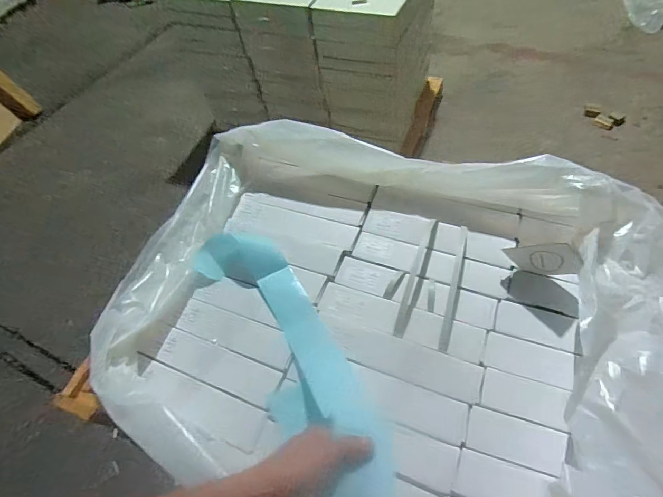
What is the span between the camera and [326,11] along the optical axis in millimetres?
1495

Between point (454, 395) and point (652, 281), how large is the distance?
42.2 cm

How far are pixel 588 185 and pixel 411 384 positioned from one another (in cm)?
48.6

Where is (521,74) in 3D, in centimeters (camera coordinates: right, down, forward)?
(117.3, -107.1, 232.1)

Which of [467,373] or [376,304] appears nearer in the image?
[467,373]

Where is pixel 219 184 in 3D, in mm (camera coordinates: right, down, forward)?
(-260, -151, 965)

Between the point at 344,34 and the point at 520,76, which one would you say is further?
the point at 520,76

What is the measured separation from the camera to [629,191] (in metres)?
0.710

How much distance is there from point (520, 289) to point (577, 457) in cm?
30.2

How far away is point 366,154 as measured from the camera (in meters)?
0.896

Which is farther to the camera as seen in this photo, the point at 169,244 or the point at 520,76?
the point at 520,76

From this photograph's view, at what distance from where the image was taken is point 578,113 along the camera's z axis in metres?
2.047

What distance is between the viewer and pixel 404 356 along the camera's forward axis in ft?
2.257

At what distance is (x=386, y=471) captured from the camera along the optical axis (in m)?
0.598

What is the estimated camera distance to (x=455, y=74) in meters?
2.432

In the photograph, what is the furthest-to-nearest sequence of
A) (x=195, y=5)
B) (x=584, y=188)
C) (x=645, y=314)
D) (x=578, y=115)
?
1. (x=578, y=115)
2. (x=195, y=5)
3. (x=584, y=188)
4. (x=645, y=314)

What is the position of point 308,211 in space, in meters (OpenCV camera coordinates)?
(-0.051, -0.086, 0.925)

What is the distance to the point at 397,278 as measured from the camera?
0.770m

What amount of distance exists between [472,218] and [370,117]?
3.470 feet

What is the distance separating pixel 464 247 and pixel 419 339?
0.211m

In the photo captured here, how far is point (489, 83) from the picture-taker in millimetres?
2415

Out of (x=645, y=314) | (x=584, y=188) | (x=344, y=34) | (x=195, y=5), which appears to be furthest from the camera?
(x=195, y=5)

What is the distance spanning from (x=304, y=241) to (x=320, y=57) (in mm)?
1098
